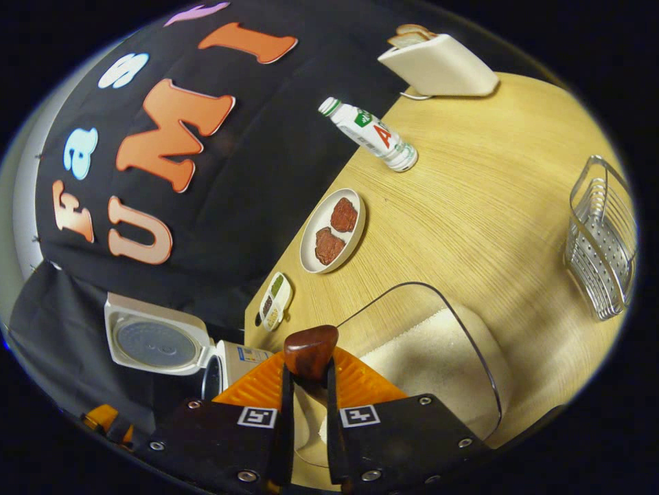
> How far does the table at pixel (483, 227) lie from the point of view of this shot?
Approx. 21 cm
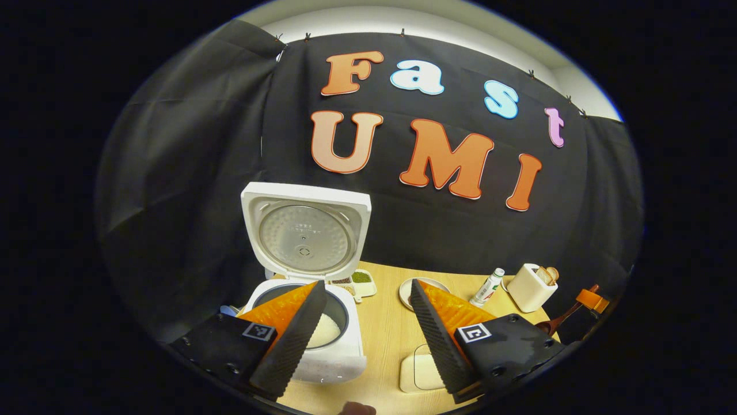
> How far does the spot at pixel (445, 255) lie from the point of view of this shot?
Approx. 77 cm
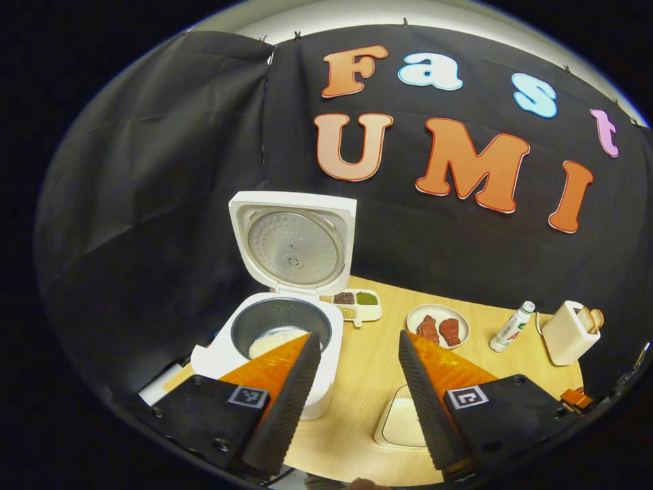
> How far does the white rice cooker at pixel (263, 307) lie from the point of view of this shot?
Approx. 46 cm
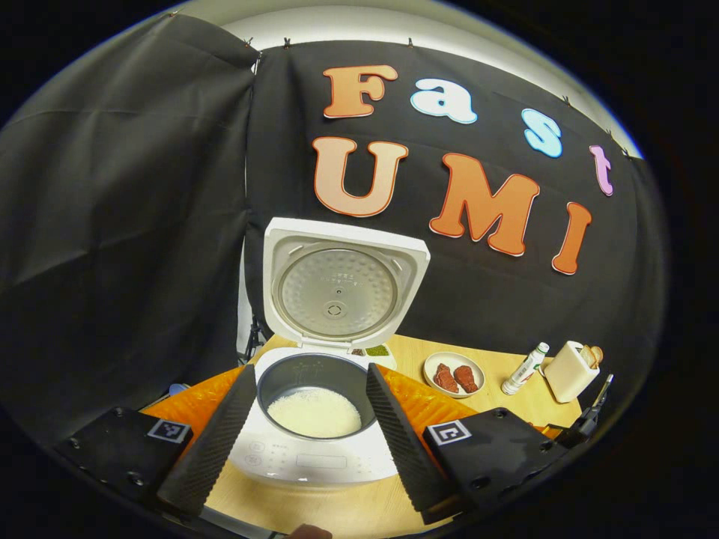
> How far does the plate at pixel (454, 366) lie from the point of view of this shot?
Approx. 65 cm
